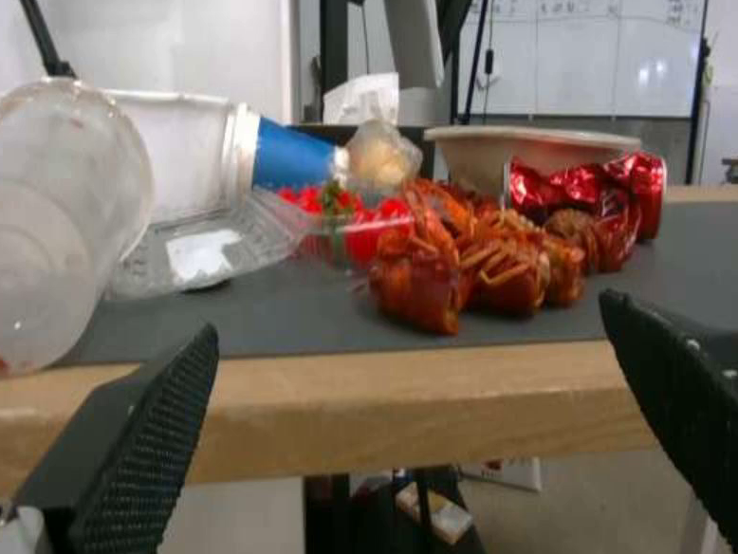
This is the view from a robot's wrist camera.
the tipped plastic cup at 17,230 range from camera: 15.8 centimetres.
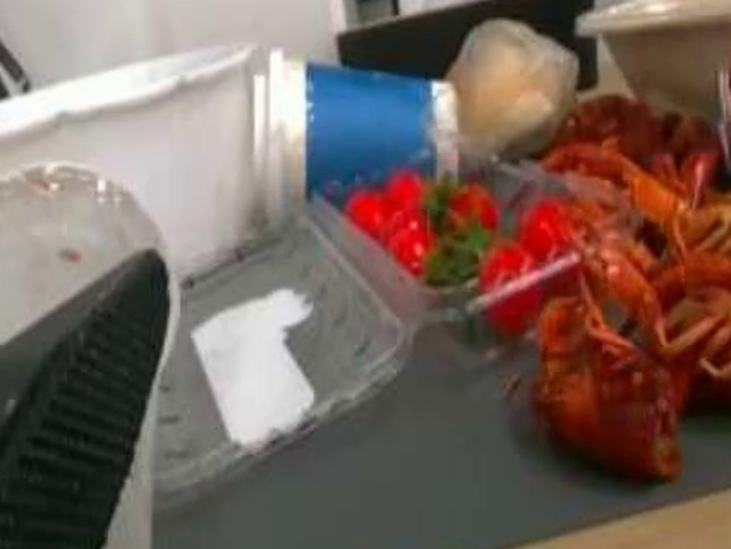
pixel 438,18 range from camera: 69.9 centimetres.
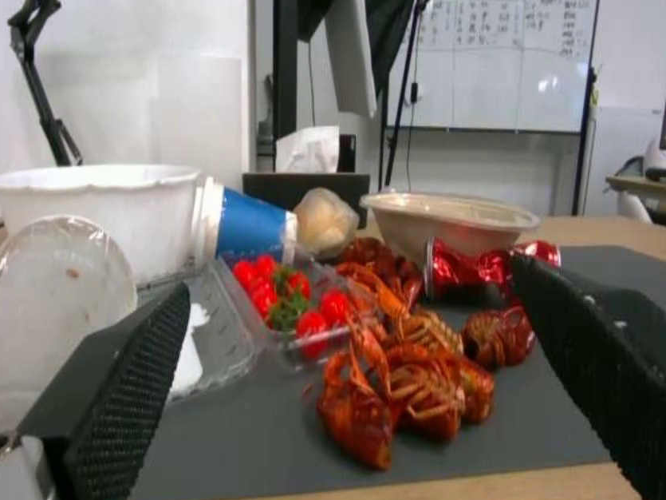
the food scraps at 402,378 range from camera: 24.1 centimetres.
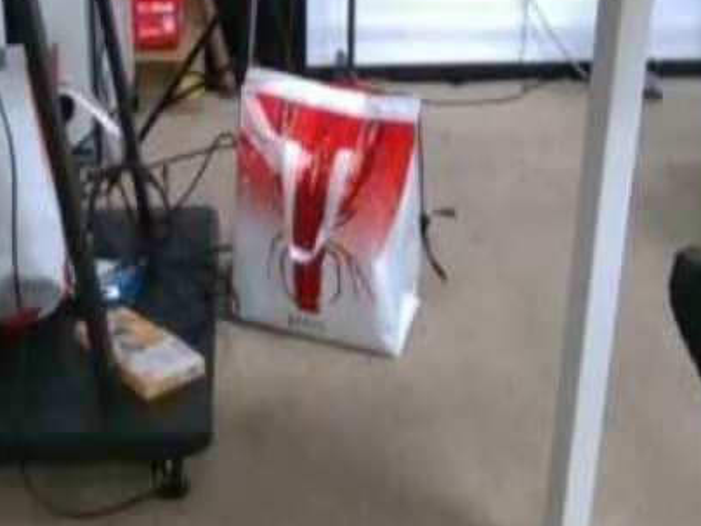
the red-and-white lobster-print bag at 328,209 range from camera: 129.0 centimetres.
